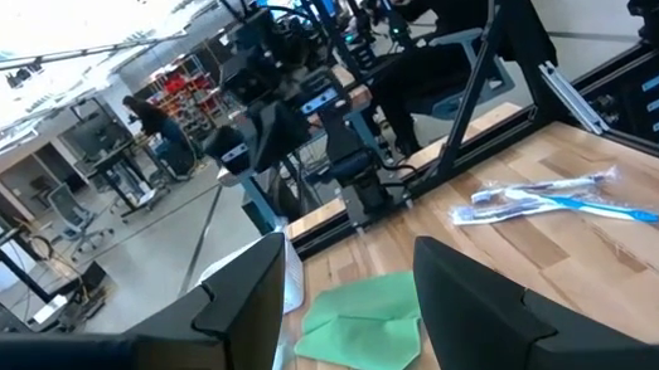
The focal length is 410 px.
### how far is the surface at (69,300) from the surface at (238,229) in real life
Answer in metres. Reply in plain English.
distance from the surface at (238,229) to the surface at (69,300) is roughly 1.738m

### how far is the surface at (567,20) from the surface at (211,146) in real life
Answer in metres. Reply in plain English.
distance from the surface at (211,146) to the surface at (567,20) is roughly 3.753m

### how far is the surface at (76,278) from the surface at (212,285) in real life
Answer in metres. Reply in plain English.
distance from the surface at (212,285) to the surface at (76,278) is roughly 4.384m

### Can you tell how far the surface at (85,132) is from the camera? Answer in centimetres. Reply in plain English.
The surface at (85,132) appears at a camera distance of 487.6cm.

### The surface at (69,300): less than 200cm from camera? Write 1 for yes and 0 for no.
0

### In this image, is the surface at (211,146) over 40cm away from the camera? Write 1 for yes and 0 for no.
1

